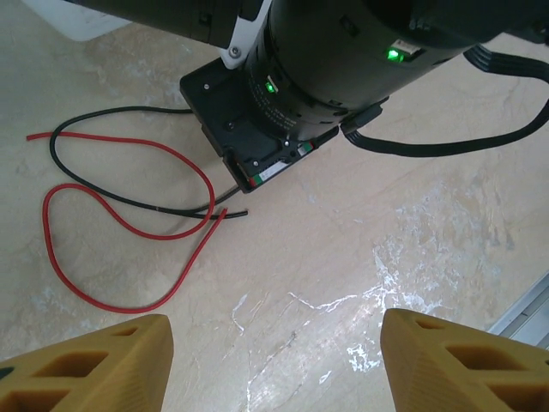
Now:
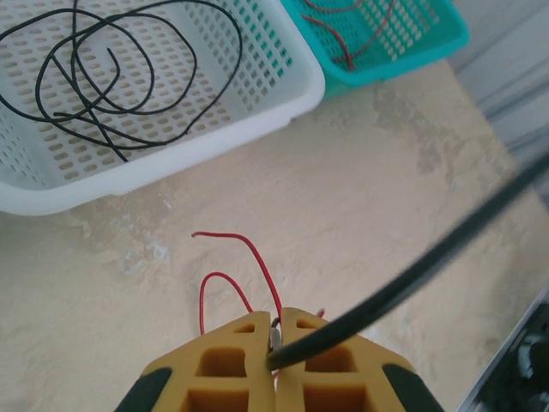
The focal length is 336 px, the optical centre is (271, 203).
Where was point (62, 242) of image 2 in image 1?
[77, 87]
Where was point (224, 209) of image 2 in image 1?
hidden
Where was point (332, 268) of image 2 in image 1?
[382, 120]
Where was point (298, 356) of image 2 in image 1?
on the gripper
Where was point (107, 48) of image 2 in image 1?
out of view
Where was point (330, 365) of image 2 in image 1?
on the gripper
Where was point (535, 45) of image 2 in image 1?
out of view
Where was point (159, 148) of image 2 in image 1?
out of view
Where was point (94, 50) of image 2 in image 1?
out of view
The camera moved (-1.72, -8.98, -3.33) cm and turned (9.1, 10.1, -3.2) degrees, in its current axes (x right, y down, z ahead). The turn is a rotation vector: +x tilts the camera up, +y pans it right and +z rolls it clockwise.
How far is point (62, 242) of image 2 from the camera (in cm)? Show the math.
Same point in image 1: (77, 87)
Lens distortion: small
Corrected for the turn = (77, 87) rotated by (-9.1, -10.1, 3.2) degrees = (6, 121)
Shift in y = 121 - 242 = -121 px
Pixels from centre = 121 - 203 = -82 px
Depth = (focal length * move down - pixels from centre * move ahead) / shift = (336 * (-8.98) - (-82) * (-3.33)) / (-121) = (-3017.28 - 273.06) / (-121) = -3290.34 / (-121) = 27.2 cm
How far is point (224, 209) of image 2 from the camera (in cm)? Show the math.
Same point in image 1: hidden, so can't triangulate
Depth: about 33.0 cm
